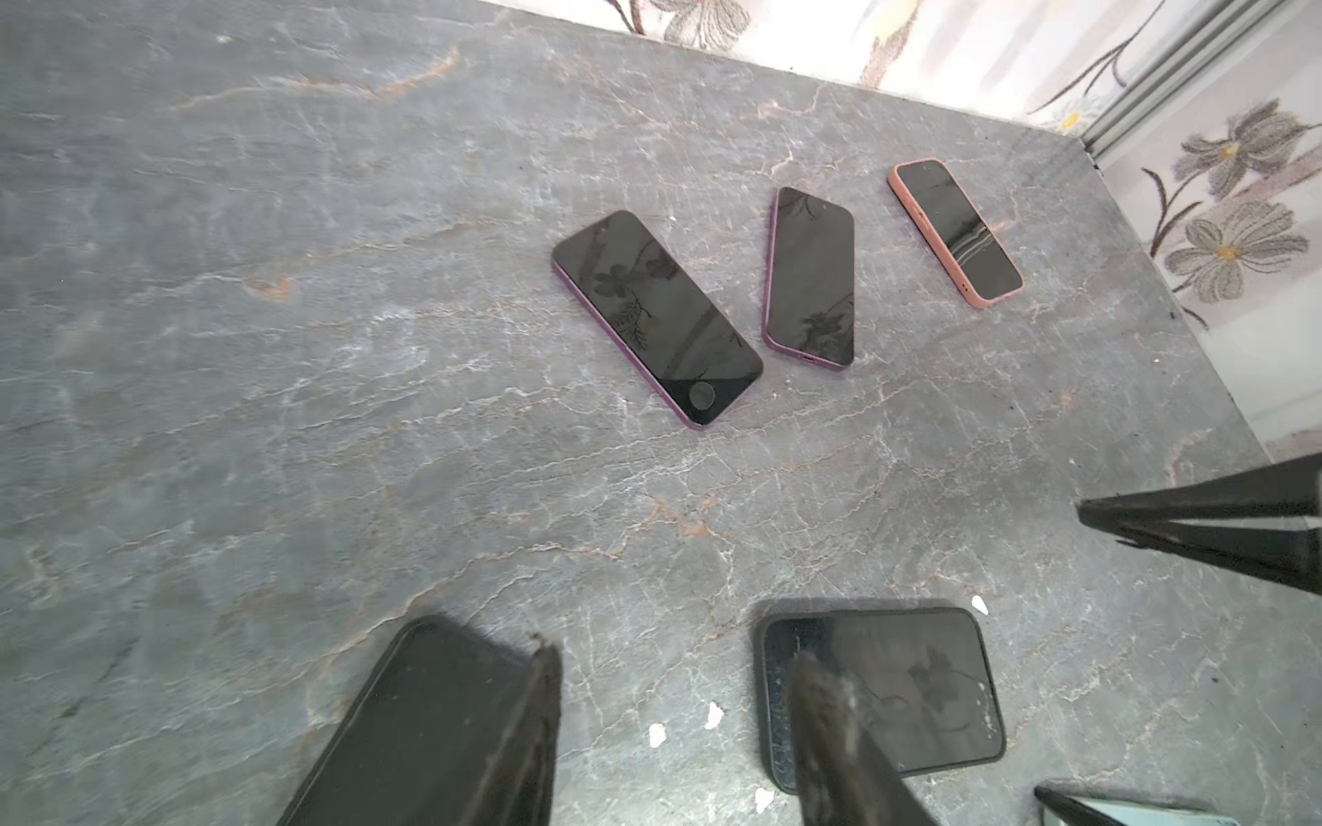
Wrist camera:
> Longest side of the dusty black phone @ x=617, y=268 — how long (inches)? Roughly is fine. Just the number.
6
> Which sits in front relative to the camera, the pink case @ x=975, y=299 or the dusty black phone @ x=617, y=268?
dusty black phone
